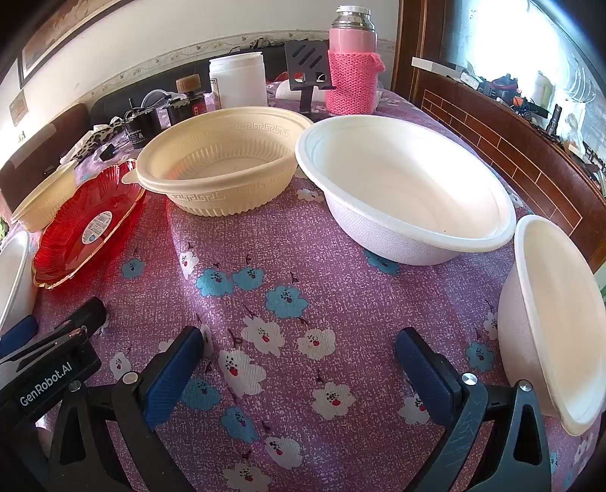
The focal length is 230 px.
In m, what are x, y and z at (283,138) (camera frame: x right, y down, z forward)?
(-0.014, -0.114, 0.194)

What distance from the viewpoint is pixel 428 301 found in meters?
0.124

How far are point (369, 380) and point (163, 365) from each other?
0.092m

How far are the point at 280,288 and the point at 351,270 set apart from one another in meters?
0.043

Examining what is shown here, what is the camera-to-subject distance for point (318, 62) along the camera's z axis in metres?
0.222

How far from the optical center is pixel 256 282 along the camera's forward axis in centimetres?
13.2

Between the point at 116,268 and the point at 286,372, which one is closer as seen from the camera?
the point at 286,372

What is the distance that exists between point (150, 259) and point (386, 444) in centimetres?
18.4

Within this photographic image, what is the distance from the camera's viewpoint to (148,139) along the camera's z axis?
0.275m

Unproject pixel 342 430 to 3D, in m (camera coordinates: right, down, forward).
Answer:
(0.020, 0.078, 0.085)

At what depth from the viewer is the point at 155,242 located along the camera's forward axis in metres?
0.153

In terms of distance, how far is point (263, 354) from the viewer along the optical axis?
10.8 centimetres

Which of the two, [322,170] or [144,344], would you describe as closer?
[144,344]

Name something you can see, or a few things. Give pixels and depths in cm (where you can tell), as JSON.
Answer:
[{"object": "pink flask", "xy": [352, 64]}, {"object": "white jar", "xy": [238, 81], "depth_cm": 24.9}]

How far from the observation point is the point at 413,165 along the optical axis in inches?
6.91

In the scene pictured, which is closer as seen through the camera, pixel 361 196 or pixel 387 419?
pixel 387 419

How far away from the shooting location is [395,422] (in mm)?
85

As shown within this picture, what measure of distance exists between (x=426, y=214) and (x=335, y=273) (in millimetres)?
97
